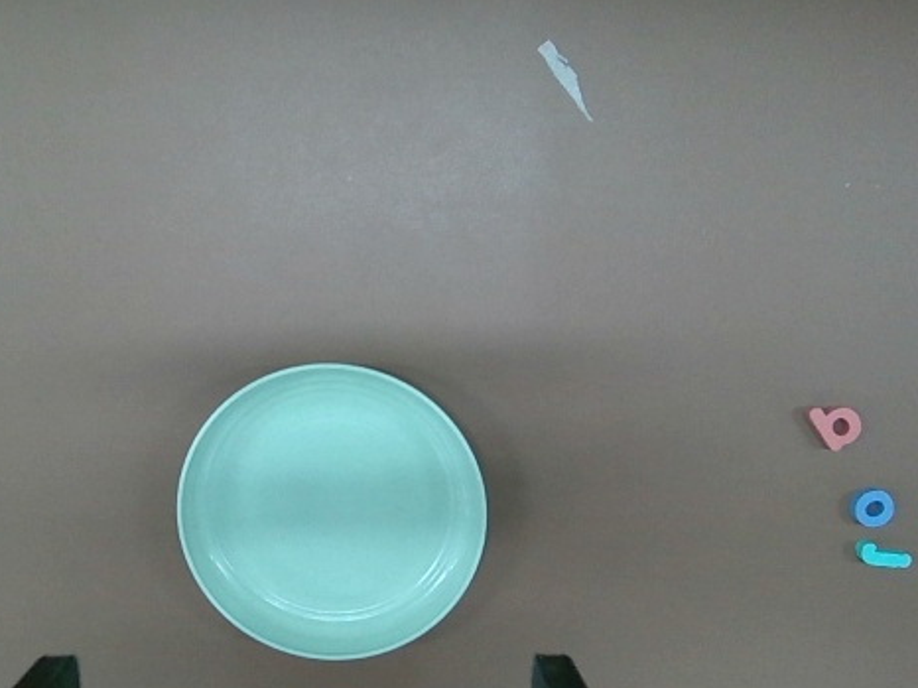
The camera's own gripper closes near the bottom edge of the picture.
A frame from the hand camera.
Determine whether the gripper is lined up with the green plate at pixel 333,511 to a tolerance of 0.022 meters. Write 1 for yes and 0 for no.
0
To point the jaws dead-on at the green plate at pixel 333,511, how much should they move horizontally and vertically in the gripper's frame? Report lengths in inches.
0.2 inches to the left, then 2.1 inches down.
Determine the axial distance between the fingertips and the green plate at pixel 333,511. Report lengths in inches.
Approximately 13.6 inches.
